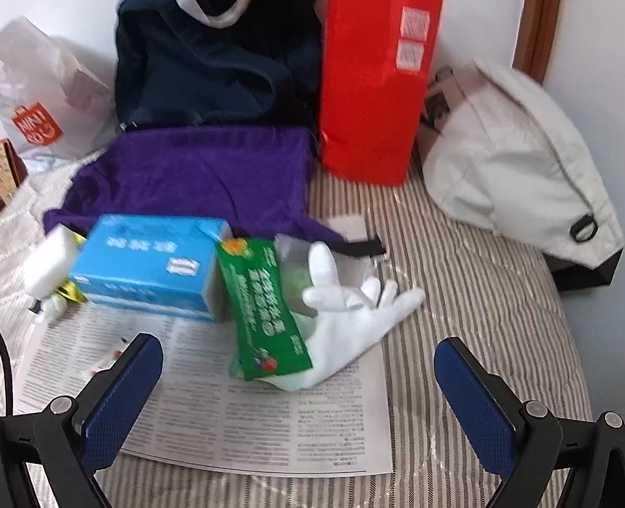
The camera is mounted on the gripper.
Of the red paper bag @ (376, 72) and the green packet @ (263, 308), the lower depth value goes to the green packet.
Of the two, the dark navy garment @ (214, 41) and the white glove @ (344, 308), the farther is the dark navy garment.
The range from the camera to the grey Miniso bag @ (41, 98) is 336 millimeters.
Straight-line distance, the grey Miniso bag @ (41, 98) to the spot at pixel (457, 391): 620 millimeters.
